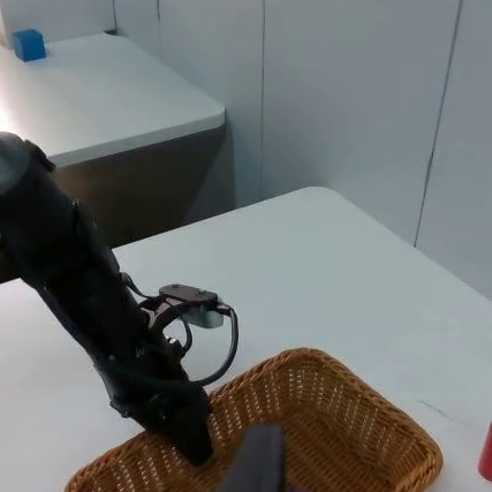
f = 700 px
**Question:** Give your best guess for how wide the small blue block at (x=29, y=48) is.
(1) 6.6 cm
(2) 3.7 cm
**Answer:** 1

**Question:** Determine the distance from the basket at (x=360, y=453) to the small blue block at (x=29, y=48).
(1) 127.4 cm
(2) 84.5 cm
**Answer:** 1

